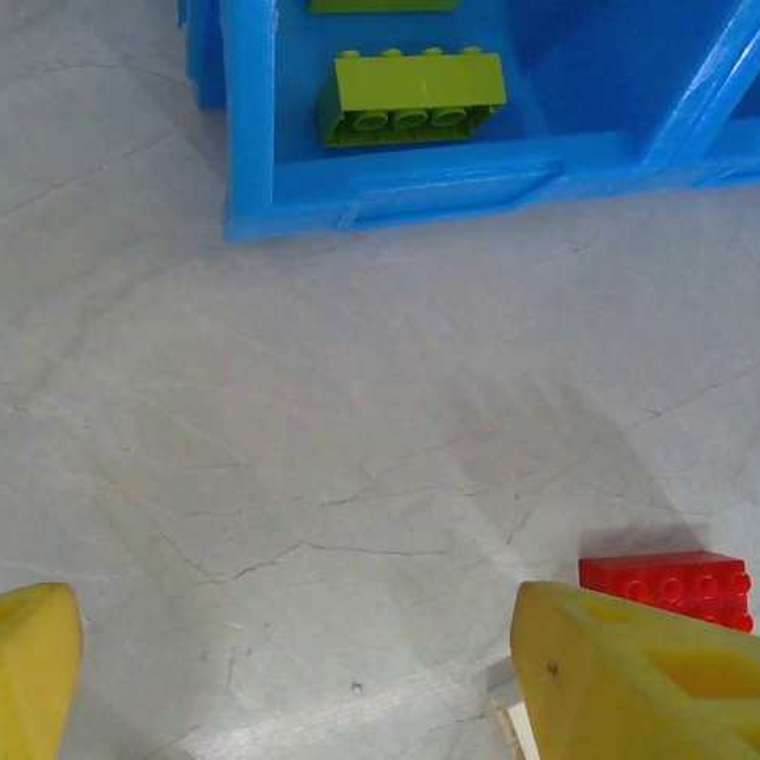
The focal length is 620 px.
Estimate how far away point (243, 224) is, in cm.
20.0
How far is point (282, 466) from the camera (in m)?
0.239
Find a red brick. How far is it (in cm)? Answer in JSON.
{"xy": [667, 578], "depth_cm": 24.2}
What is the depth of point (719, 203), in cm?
28.3
